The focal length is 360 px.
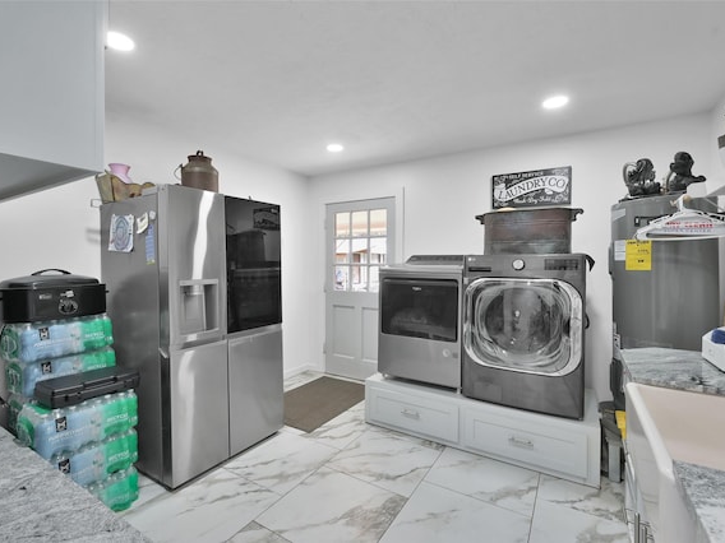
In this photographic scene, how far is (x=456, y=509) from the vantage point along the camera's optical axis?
1.98 metres

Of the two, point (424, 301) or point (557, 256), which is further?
point (424, 301)

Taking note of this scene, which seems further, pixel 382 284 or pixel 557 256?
pixel 382 284

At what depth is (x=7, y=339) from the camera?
6.01 feet

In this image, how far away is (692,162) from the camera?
2.10m

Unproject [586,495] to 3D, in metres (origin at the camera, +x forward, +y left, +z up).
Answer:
(2.10, -1.27, -1.28)

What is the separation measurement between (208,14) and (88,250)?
1701mm

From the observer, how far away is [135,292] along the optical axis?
85.4 inches

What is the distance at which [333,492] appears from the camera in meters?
2.09

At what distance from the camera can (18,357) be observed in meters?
1.76

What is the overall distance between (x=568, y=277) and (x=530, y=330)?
0.42m

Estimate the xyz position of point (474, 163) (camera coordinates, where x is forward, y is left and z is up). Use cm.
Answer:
(344, -104, 101)

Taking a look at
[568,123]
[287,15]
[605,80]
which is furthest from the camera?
[568,123]

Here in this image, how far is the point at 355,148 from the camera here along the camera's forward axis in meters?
3.34

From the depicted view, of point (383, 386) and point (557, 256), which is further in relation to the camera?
point (383, 386)

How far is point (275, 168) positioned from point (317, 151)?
730mm

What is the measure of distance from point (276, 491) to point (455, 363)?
4.71 feet

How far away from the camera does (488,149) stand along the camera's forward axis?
3375 millimetres

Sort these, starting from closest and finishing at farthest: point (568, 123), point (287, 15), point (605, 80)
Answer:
point (287, 15) < point (605, 80) < point (568, 123)

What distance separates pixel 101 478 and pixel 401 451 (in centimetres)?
179

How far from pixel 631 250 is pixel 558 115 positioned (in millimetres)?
1136

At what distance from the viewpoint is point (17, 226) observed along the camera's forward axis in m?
2.02

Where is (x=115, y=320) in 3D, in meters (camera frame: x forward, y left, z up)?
(2.29, 1.61, -0.32)
